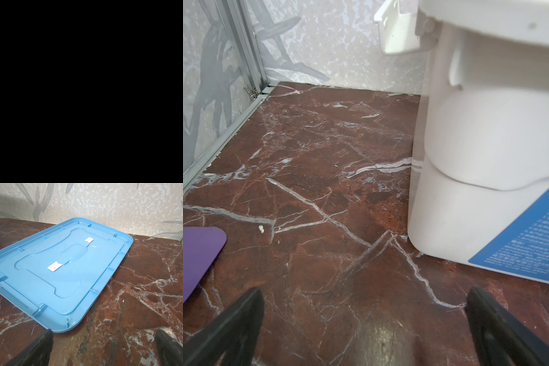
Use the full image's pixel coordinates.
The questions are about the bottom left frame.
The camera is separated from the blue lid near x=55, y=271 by 8.9 in.
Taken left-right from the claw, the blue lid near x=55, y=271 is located 4.0 in left.
